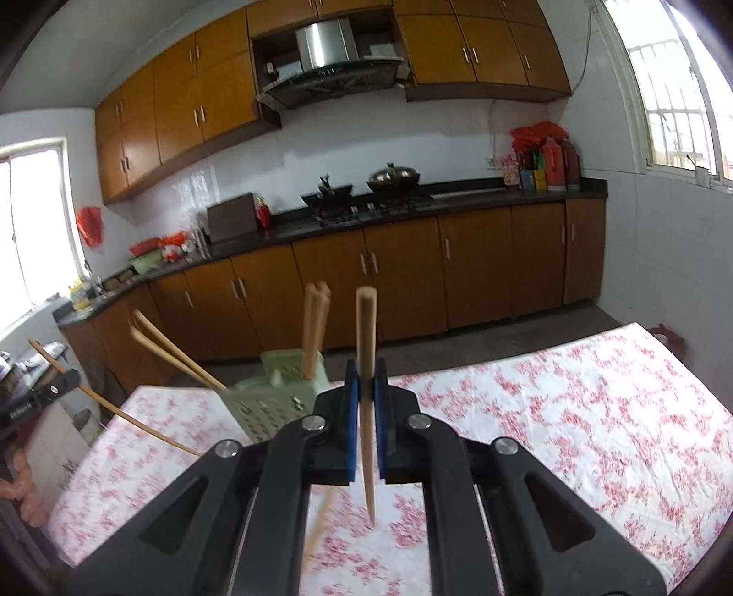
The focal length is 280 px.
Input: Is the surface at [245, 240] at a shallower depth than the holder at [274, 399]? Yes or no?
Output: no
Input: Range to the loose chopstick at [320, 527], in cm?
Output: around 24.0 cm
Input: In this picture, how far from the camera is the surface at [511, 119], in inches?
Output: around 60.6 in
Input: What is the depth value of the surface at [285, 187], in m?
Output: around 1.821 m
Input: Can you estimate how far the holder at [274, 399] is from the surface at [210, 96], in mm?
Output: around 1878 mm
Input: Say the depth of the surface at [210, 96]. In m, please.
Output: around 1.217 m
